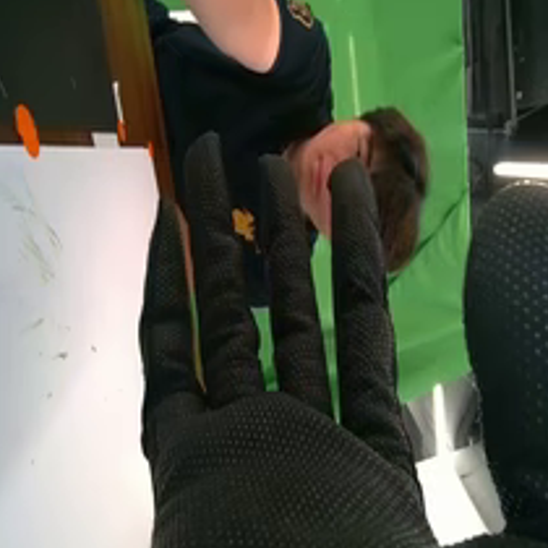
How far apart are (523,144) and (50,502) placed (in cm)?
291.8

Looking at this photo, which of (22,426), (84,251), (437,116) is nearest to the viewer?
(22,426)

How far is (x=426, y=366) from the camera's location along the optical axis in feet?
5.36

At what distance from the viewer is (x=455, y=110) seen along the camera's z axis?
139.4 centimetres

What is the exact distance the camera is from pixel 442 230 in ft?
4.93

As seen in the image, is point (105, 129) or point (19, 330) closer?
point (19, 330)

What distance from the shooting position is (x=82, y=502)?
0.21 metres

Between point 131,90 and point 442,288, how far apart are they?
5.304 ft

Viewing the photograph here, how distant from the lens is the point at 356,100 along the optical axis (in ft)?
4.36

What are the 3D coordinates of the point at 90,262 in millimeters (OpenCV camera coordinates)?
(-154, -6, 243)

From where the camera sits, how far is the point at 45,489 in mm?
183

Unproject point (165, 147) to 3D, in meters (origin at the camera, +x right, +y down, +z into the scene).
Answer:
(-0.164, -0.108, 0.441)

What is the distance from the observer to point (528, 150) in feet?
7.15

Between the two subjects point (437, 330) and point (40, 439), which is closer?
point (40, 439)

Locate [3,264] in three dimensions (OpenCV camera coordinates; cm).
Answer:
(-15.9, -0.3, 17.1)

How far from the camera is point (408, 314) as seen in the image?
5.123 feet

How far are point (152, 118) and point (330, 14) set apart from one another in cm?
103.5

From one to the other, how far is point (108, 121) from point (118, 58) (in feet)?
0.21

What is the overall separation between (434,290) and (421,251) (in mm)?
154

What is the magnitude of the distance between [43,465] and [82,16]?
0.23m

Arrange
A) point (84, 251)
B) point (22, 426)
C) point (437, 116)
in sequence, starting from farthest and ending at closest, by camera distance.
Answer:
point (437, 116) → point (84, 251) → point (22, 426)

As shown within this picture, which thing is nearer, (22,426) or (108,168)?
(22,426)

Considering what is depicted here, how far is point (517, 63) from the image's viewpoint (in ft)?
6.97
